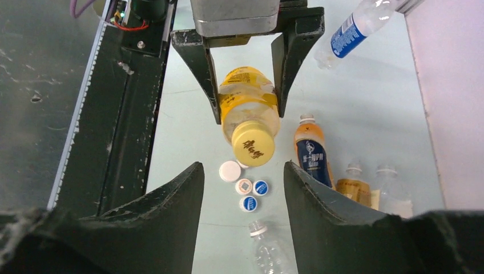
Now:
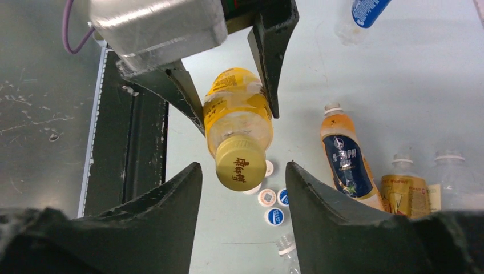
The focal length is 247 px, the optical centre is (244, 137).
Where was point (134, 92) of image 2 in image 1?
[130, 71]
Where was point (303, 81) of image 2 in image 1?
hidden
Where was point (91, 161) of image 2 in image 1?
[76, 129]
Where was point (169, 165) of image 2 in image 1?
[157, 146]
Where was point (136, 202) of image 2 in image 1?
on the gripper
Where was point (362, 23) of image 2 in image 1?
[338, 53]
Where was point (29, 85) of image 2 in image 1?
[11, 40]
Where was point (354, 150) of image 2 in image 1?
[321, 155]
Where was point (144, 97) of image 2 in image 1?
[138, 77]
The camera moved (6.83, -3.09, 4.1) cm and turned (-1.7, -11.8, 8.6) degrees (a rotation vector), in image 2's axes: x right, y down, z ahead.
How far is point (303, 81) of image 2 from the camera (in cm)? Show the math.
Match in image 1: hidden, so can't triangulate
Depth by eye ≈ 48.8 cm
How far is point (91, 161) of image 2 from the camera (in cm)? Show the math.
Match in image 1: (76, 129)
Lens distortion: small
Without the rotation = (76, 129) rotated by (1.7, 11.8, -8.6) degrees = (142, 142)
Shift in x = 142 - 91 = 51 px
Pixels from centre = 142 - 244 = -102 px
Depth = (focal length * move right - pixels from centre * move ahead) / shift = (247 * 6.83 - (-102) * 4.1) / 51 = (1687.01 - (-418.2)) / 51 = 2105.21 / 51 = 41.3 cm
